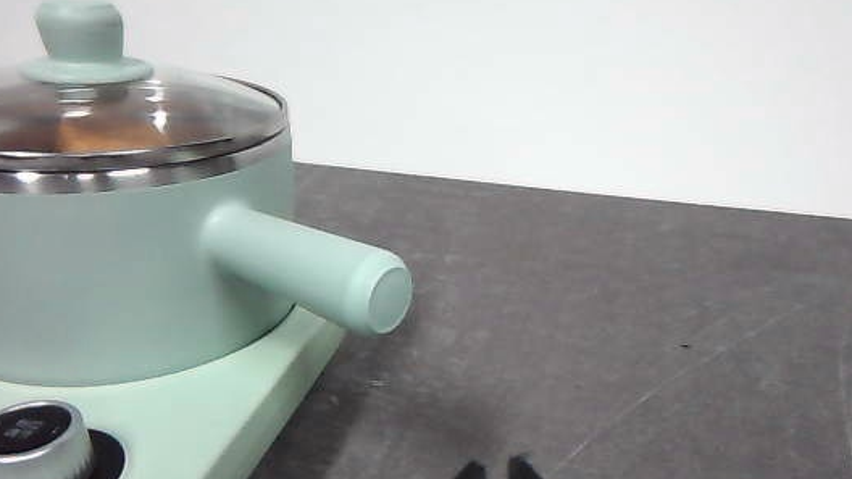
Query: I'm about to grab the pot handle. How wide is it in mm? Leave out the unit.
Result: 29
Query: what depth is the steamer at
I need it in mm. Leave out the unit.
Result: 272
